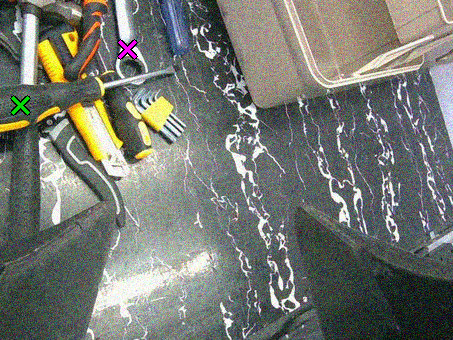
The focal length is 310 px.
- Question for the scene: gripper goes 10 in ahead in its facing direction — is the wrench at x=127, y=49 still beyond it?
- no
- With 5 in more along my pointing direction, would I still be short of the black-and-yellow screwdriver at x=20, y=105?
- no
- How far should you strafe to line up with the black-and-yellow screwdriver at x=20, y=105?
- 4.9 in to the left
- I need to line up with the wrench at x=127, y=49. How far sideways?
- 3.0 in to the left
